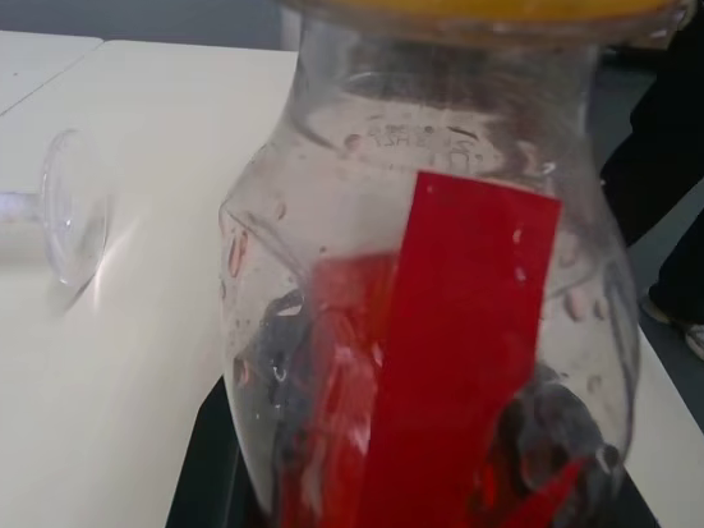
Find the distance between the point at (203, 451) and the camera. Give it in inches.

around 2.5 inches

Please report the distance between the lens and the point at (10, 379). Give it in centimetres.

around 18.2 centimetres

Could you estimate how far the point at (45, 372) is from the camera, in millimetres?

around 186 millimetres

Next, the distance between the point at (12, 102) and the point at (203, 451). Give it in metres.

around 0.426 metres

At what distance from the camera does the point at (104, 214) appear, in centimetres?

around 25.9 centimetres

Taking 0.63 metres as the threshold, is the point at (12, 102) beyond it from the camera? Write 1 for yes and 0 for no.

0

